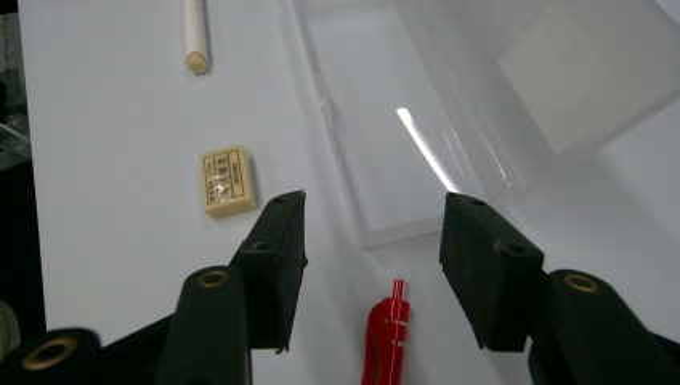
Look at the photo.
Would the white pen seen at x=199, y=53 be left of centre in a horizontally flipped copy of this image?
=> no
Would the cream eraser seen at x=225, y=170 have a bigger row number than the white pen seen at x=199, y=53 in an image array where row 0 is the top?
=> yes
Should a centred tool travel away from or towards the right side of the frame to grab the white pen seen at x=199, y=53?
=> away from
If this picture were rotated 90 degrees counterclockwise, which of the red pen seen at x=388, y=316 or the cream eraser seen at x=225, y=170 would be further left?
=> the cream eraser
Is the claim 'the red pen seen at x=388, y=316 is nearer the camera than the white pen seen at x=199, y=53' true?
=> yes
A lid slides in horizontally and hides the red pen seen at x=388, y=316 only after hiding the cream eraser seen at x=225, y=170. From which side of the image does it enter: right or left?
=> left
